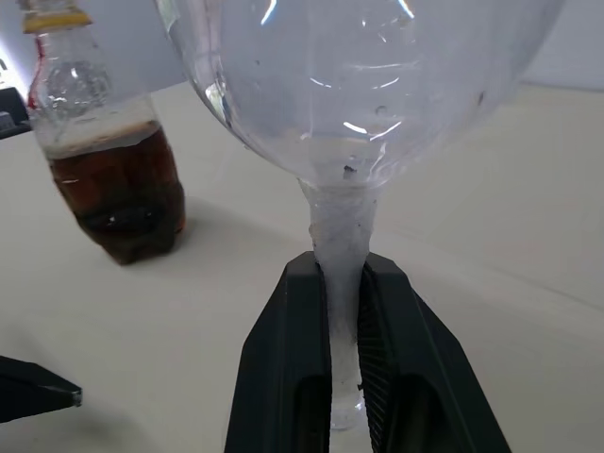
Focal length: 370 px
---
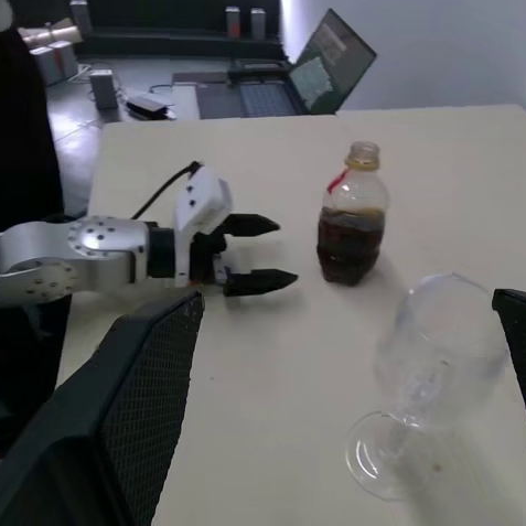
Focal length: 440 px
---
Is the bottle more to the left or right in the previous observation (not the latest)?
left
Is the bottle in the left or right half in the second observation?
right
